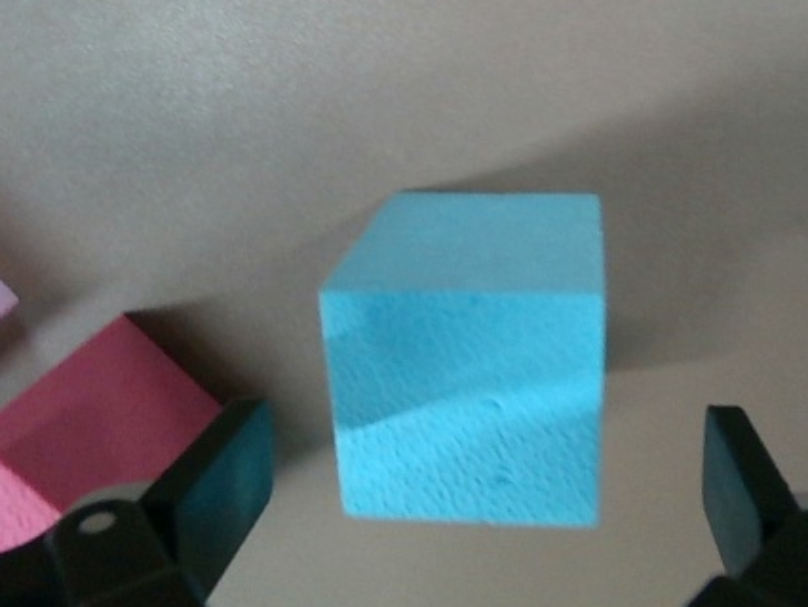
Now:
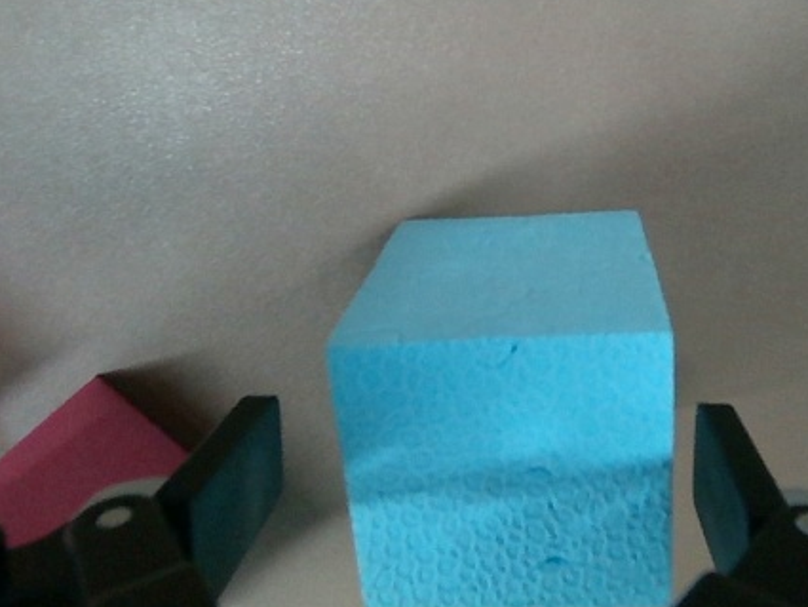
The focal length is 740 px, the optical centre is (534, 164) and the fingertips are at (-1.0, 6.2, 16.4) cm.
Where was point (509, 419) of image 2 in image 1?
[467, 360]
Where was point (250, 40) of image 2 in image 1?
[268, 29]
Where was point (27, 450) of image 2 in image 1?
[58, 377]
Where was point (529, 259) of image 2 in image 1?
[497, 230]
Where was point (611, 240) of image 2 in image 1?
[570, 218]
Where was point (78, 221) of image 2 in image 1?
[113, 178]
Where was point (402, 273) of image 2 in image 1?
[387, 235]
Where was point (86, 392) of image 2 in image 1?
[112, 328]
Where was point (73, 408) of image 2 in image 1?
[100, 341]
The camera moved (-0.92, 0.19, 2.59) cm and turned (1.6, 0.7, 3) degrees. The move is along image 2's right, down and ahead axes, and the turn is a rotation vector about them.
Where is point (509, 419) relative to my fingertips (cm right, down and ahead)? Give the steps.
Same point in image 1: (467, 360)
Lens distortion: small
Without the rotation = (467, 360) rotated by (-1.6, -0.7, -3) degrees = (468, 386)
Disparity in x = 468 - 509 = -41 px
Pixels from centre = 468 - 534 = -66 px
Depth = (focal length * move right - pixels from centre * move ahead) / disparity = (740 * (-0.92) - (-66) * 2.59) / (-41) = (-680.8 - (-170.94)) / (-41) = -509.86 / (-41) = 12.4 cm
Right of the camera = (x - centre x) * depth / focal length = (509 - 534) * 12.4 / 740 = -0.4 cm
Down from the camera = (y - centre y) * depth / focal length = (419 - 164) * 12.4 / 740 = 4.3 cm
Offset = (right, down, depth) - fingertips = (-0.4, 4.3, 12.4) - (-1.0, 6.2, 16.4) = (0.6, -1.9, -4.0) cm
Would closing now pinch that exact spot? no
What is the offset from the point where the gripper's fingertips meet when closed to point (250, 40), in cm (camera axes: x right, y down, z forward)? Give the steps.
Same point in image 1: (268, 29)
Lens distortion: small
Without the rotation = (268, 29) rotated by (-1.6, -0.7, -3) degrees = (253, 64)
Disparity in y = 64 - 40 = 24 px
Pixels from centre = 64 - 164 = -100 px
Depth = (focal length * move down - pixels from centre * move ahead) / disparity = (740 * 0.19 - (-100) * 2.59) / 24 = (140.6 - (-259)) / 24 = 399.6 / 24 = 16.7 cm
Right of the camera = (x - centre x) * depth / focal length = (250 - 534) * 16.7 / 740 = -6.4 cm
Down from the camera = (y - centre y) * depth / focal length = (40 - 164) * 16.7 / 740 = -2.8 cm
Offset = (right, down, depth) - fingertips = (-6.4, -2.8, 16.7) - (-1.0, 6.2, 16.4) = (-5.4, -9.0, 0.3) cm
Would closing now pinch that exact spot? no
